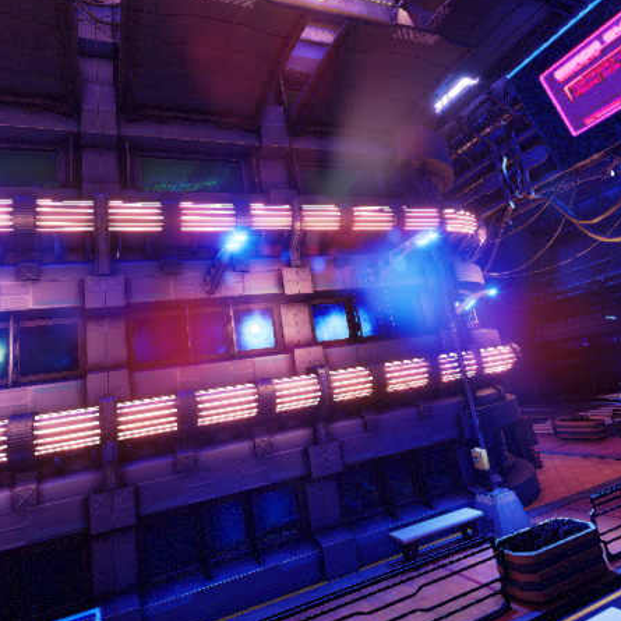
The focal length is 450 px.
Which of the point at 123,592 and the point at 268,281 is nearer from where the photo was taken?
the point at 123,592

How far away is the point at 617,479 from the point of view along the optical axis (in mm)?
15570

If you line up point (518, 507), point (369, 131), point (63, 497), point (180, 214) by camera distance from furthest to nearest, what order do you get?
point (369, 131)
point (518, 507)
point (180, 214)
point (63, 497)

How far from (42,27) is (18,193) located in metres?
3.78

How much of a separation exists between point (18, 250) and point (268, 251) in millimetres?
6154

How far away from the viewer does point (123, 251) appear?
11.1m

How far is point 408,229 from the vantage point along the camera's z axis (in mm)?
14084

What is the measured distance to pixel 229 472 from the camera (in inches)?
434

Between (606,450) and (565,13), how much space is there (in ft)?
56.3

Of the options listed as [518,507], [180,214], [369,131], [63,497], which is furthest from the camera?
[369,131]

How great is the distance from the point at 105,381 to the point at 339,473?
6.56m

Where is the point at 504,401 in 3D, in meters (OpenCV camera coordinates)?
(6.33, 2.85, 15.22)

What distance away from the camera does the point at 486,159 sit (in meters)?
19.9

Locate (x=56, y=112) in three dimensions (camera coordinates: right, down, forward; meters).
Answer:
(-6.60, -5.17, 10.91)

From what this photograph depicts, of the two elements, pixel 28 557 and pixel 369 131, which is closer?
pixel 28 557

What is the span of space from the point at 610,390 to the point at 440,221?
34.3 m

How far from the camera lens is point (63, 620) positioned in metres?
8.52

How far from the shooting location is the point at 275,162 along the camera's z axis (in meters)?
13.8

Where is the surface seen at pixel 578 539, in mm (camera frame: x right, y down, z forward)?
(5245, 4405, 9497)

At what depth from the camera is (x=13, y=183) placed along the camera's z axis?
1090 cm

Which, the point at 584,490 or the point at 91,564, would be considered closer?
the point at 91,564

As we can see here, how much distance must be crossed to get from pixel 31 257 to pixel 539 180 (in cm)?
1785

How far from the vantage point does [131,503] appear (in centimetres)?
997
